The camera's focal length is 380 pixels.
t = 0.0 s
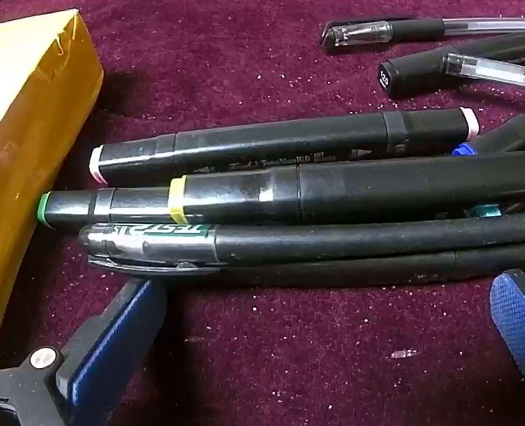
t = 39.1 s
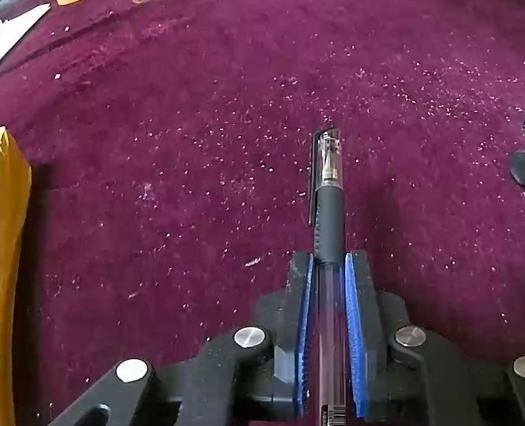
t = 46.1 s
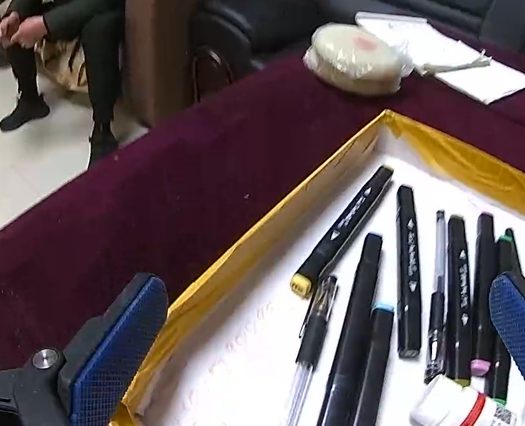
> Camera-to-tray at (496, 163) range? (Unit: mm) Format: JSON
{"answer_mm": 279}
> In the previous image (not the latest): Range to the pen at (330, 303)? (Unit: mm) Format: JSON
{"answer_mm": 114}
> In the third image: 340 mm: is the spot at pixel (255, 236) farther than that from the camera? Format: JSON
{"answer": false}
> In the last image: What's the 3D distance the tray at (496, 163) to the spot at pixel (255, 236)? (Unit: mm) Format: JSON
{"answer_mm": 214}
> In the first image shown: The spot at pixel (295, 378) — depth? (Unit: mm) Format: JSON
{"answer_mm": 102}
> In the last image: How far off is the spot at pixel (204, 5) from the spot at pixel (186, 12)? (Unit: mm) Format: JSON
{"answer_mm": 68}
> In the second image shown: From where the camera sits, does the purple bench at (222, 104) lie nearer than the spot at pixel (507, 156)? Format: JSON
{"answer": false}
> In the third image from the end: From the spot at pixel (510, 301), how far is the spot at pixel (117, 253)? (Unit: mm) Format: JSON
{"answer_mm": 112}
